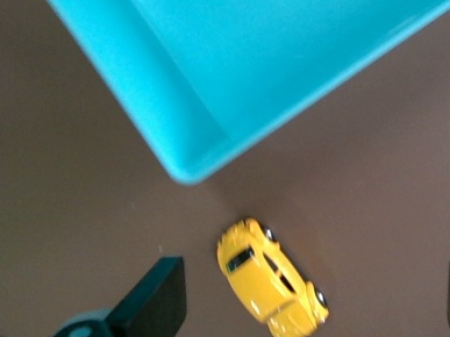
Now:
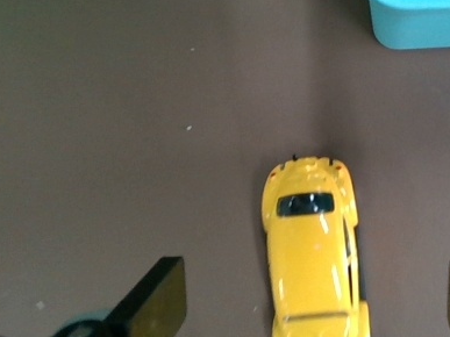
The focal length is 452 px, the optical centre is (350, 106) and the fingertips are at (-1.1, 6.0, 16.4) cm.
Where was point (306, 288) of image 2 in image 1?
[265, 299]
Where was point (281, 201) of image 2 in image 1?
[229, 264]
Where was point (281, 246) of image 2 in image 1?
[242, 285]
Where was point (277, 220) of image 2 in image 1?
[232, 274]
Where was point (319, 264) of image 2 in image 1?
[264, 283]
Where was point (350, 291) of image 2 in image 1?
[289, 287]
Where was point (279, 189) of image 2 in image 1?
[224, 258]
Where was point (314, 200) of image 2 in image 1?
[243, 253]
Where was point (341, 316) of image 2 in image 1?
[293, 302]
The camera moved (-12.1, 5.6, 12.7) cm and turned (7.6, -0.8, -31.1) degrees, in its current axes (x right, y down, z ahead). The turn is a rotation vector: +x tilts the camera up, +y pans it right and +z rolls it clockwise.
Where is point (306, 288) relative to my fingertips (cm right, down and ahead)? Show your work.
Same point in image 1: (265, 299)
Lens distortion: small
With the camera's turn undone = (265, 299) rotated by (-7.6, 0.8, 31.1) degrees = (158, 294)
Parallax in x = 158 − 306 = -148 px
Pixels from centre = 158 − 350 = -192 px
Depth = (focal length × move right − pixels from centre × move ahead) ÷ parallax = (452 × (-12.1) − (-192) × 12.7) ÷ (-148) = (-5469.2 − (-2438.4)) ÷ (-148) = -3030.8 ÷ (-148) = 20.5 cm
Right of the camera = (x − centre x) × depth ÷ focal length = (306 − 350) × 20.5 ÷ 452 = -2.0 cm
Down from the camera = (y − centre y) × depth ÷ focal length = (288 − 106) × 20.5 ÷ 452 = 8.3 cm
From the fingertips = (right, down, depth) − fingertips = (-2.0, 8.3, 20.5) − (-1.1, 6.0, 16.4) = (-0.9, 2.3, 4.1) cm
Between the fingers? no
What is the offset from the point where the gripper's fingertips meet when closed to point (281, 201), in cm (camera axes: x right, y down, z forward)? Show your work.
Same point in image 1: (229, 264)
Lens distortion: small
With the camera's turn undone = (229, 264) rotated by (-7.6, 0.8, 31.1) degrees = (147, 242)
Parallax in x = 147 − 281 = -134 px
Pixels from centre = 147 − 350 = -203 px
Depth = (focal length × move right − pixels from centre × move ahead) ÷ parallax = (452 × (-12.1) − (-203) × 12.7) ÷ (-134) = (-5469.2 − (-2578.1)) ÷ (-134) = -2891.1 ÷ (-134) = 21.6 cm
Right of the camera = (x − centre x) × depth ÷ focal length = (281 − 350) × 21.6 ÷ 452 = -3.3 cm
Down from the camera = (y − centre y) × depth ÷ focal length = (201 − 106) × 21.6 ÷ 452 = 4.5 cm
From the fingertips = (right, down, depth) − fingertips = (-3.3, 4.5, 21.6) − (-1.1, 6.0, 16.4) = (-2.2, -1.5, 5.2) cm
Between the fingers? no
